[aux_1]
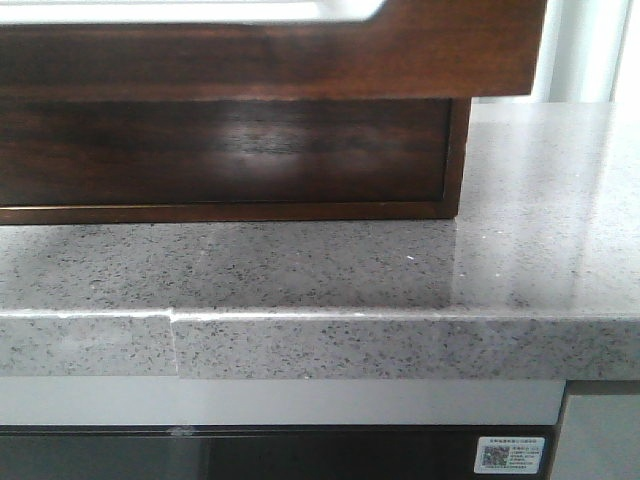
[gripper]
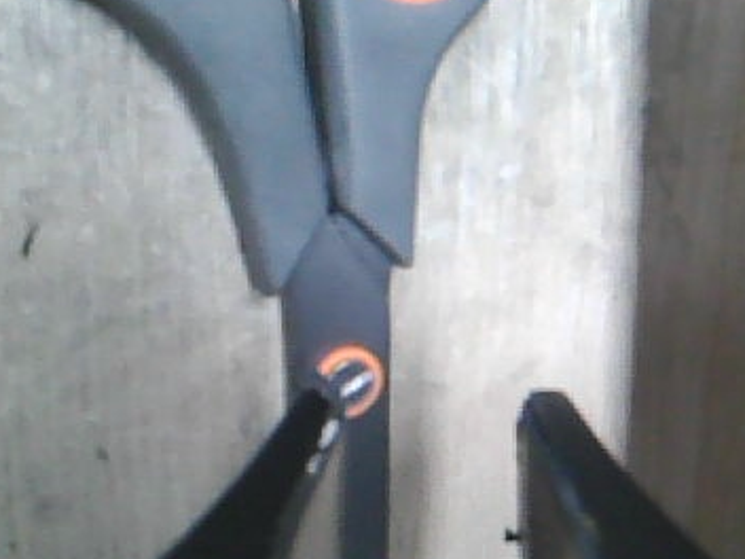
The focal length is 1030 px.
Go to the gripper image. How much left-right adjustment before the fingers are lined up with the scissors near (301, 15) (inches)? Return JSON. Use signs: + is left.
{"left_in": 0.9}
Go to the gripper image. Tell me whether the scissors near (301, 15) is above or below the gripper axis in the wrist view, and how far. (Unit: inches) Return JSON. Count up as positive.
{"up_in": 1.6}
